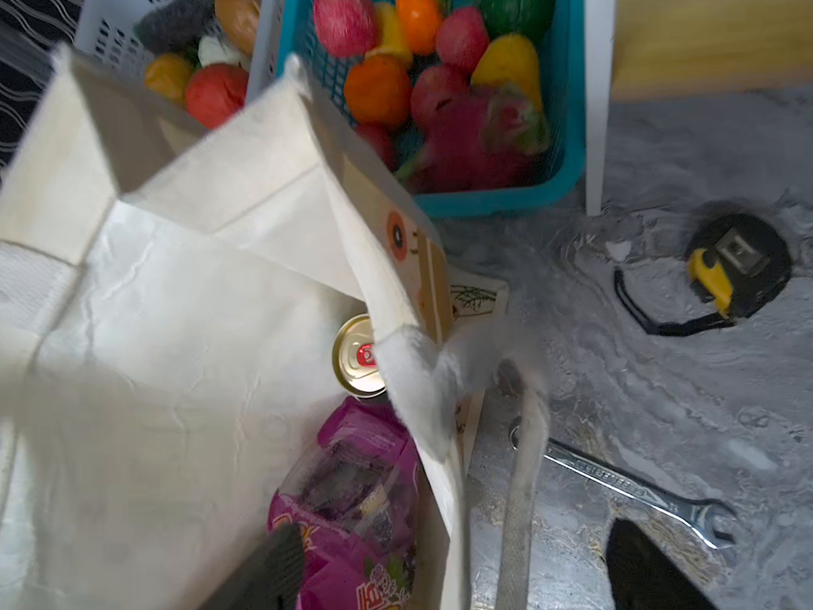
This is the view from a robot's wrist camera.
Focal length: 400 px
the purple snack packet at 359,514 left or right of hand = Left
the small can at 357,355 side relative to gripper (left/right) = Left
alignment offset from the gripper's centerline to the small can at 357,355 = 6.4 cm left, 6.0 cm down
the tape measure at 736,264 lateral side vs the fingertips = Right
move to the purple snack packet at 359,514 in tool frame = 5.7 cm left, 12.9 cm down, 11.1 cm forward
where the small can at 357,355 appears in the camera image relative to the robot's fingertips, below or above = Above
